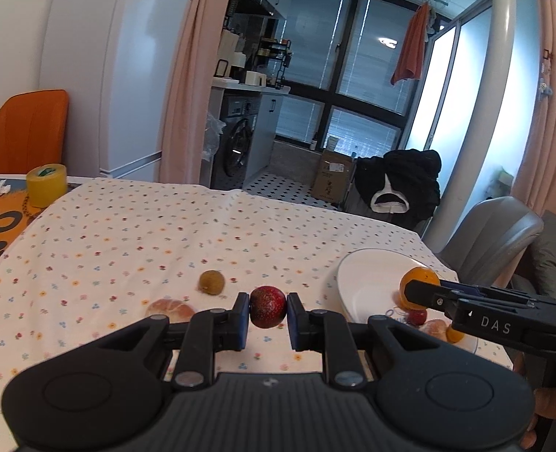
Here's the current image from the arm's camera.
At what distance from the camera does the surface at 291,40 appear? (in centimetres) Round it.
About 240 centimetres.

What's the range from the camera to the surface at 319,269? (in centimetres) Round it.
About 37 centimetres.

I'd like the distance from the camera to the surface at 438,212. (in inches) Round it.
About 48 inches.

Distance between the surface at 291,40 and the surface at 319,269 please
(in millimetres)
About 2877 millimetres.

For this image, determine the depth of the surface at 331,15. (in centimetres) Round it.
About 216 centimetres.

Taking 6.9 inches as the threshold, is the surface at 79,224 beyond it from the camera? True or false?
True.

